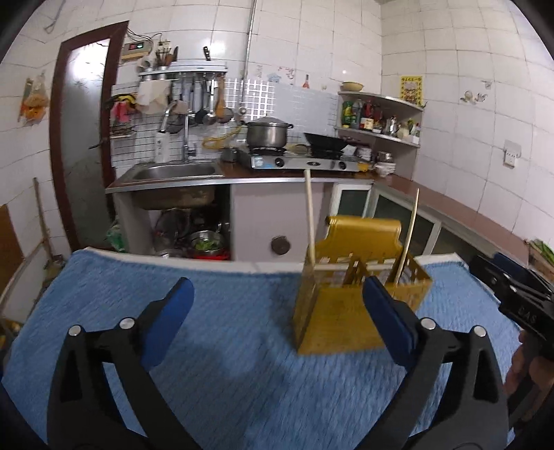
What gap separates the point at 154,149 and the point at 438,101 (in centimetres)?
218.1

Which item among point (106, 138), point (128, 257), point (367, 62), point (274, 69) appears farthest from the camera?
point (367, 62)

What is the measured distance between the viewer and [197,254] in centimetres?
114.8

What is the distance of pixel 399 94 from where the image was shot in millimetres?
1472

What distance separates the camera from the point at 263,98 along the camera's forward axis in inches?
53.90

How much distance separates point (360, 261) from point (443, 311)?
0.866ft

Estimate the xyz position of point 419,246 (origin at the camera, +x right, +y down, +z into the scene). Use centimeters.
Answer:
(80.6, 14.6, 101.0)

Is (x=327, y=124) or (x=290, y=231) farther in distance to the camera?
(x=327, y=124)

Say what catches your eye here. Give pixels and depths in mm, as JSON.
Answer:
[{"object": "blue towel", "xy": [225, 339], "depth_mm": 252}, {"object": "yellow utensil holder", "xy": [350, 311], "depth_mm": 203}]

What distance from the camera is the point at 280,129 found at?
1.122 m

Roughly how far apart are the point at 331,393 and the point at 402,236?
1.175m

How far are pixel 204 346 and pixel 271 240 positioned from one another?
1.043 m

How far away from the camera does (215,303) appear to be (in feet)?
1.013

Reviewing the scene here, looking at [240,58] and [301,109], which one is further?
[301,109]

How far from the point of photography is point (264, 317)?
297 millimetres

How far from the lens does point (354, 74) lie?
4.970ft

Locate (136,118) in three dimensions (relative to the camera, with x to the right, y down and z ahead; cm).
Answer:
(-94.2, -69.2, 109.3)

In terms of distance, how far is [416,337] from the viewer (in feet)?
0.194
